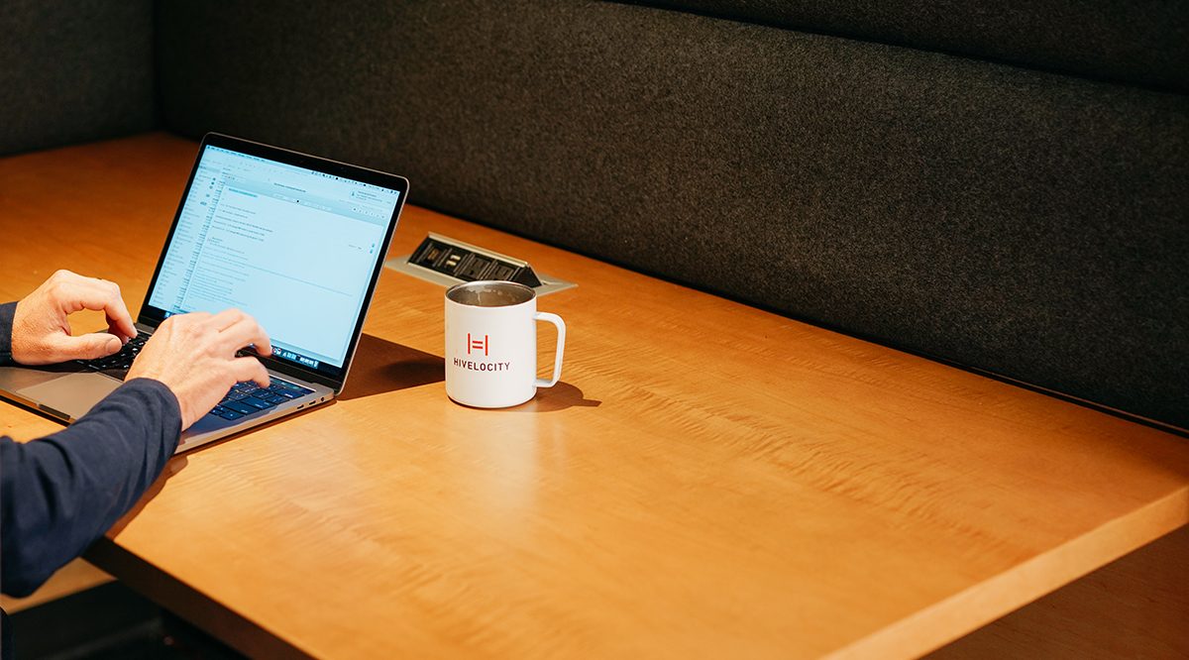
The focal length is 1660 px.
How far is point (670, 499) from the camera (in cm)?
135.0
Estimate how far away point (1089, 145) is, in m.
1.51
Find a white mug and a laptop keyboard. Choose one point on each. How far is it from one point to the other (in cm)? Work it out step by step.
White mug: pixel (494, 344), depth ≈ 148.2 cm
Laptop keyboard: pixel (233, 398), depth ≈ 149.6 cm
Gap in the image plane ≈ 24.1 cm
Depth gap = 149.6 − 148.2 = 1.4 cm
Straight-line distance = √(gap in the image plane² + depth gap²) = √(24.1² + 1.4²) = 24.1 cm
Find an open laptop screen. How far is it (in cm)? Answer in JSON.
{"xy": [279, 250], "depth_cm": 155.8}
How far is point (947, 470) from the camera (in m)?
1.42
